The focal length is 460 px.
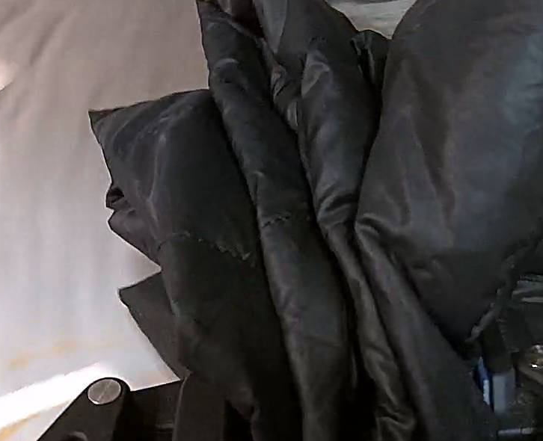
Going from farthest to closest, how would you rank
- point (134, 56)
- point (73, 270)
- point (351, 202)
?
point (134, 56) > point (73, 270) > point (351, 202)

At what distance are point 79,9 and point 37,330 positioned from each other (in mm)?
356

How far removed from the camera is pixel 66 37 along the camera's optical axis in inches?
15.88

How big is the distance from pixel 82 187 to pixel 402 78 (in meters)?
0.280

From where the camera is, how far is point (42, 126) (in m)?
0.332

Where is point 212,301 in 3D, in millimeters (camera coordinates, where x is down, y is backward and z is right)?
(16, -89, -12)

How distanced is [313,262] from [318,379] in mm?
22

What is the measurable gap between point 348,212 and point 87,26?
442mm

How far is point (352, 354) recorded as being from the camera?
7.9cm

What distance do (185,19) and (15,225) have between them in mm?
328

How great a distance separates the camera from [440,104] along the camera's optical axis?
7.1 cm

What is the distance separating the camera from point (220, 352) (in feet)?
0.275

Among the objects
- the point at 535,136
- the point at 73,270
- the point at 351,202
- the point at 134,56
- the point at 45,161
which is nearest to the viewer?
the point at 535,136

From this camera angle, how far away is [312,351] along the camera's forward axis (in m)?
0.079

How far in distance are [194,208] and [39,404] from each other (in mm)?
185

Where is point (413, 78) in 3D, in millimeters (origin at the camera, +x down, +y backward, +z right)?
(-26, -78, 26)

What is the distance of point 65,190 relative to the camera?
0.303 metres

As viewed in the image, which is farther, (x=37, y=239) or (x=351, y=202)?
(x=37, y=239)

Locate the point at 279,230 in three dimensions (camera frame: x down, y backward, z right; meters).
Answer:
(0.002, -0.090, 0.001)

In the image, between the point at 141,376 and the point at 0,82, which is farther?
the point at 0,82

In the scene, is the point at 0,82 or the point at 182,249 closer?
the point at 182,249

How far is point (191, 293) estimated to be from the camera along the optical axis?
8.9cm

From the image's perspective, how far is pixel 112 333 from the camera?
25.0 cm
